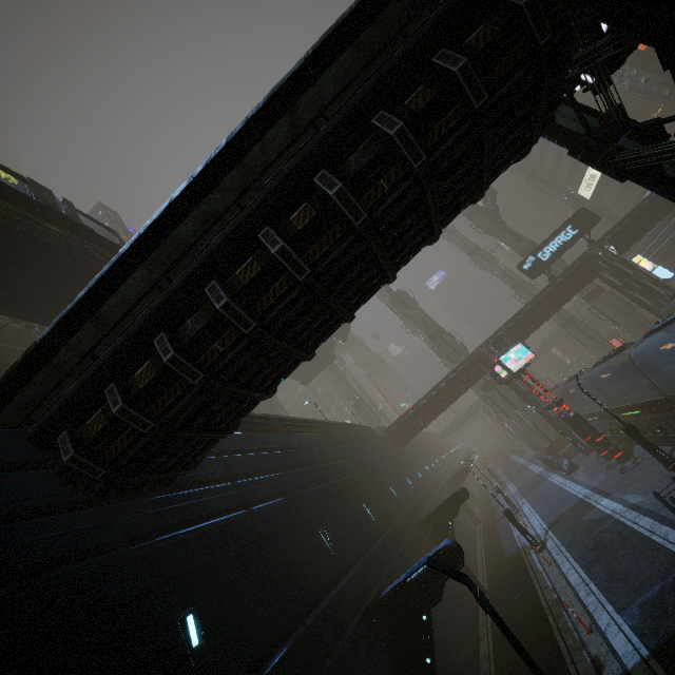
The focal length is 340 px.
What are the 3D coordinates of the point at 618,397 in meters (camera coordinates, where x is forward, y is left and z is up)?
(24.66, -20.53, -4.35)

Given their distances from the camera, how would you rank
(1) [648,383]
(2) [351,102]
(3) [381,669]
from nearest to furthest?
1. (2) [351,102]
2. (3) [381,669]
3. (1) [648,383]

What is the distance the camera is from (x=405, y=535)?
59.2ft

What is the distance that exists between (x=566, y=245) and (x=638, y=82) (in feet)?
100.0

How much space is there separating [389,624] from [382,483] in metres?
12.2

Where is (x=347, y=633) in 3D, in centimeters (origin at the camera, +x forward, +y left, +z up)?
(942, -28, -826)

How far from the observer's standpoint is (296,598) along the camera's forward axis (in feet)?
30.0

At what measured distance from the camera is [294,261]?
5711 millimetres

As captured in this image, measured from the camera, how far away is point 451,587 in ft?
59.9

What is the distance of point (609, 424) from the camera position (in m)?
26.4

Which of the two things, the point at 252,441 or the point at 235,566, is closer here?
the point at 235,566

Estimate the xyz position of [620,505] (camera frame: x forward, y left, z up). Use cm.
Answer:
(1677, -1407, -836)

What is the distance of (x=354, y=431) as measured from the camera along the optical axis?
27.2m

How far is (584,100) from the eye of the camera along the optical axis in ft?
181

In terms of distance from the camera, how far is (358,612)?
1070 centimetres

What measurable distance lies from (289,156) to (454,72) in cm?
297

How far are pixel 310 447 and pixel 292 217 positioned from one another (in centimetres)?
1359

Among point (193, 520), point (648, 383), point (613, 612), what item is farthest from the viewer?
point (648, 383)

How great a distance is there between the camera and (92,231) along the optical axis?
634 inches

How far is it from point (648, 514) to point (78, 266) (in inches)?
1097

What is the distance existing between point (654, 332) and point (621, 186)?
54.8 m

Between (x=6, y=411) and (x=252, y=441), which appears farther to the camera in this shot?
(x=252, y=441)
